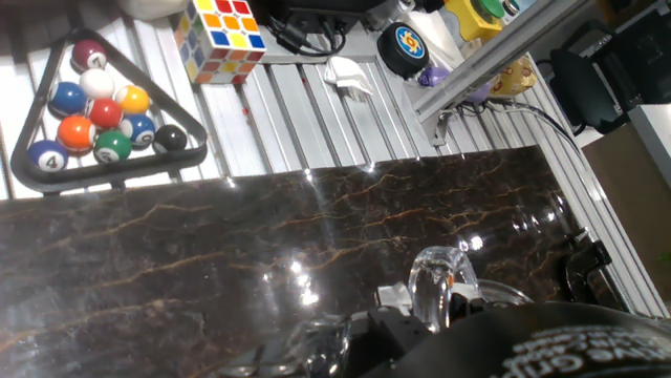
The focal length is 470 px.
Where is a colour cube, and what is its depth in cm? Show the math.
Location: (217, 36)
Edge pixels: (176, 41), (262, 41)
Apparent size = 262 − 176 = 86 px
True size ≈ 8.2 cm
Depth = focal length × true size ÷ apparent size = 470 × 8.2 ÷ 86 = 44.8 cm
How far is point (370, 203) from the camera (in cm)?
51.1
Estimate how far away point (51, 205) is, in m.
0.327
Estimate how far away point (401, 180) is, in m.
0.556
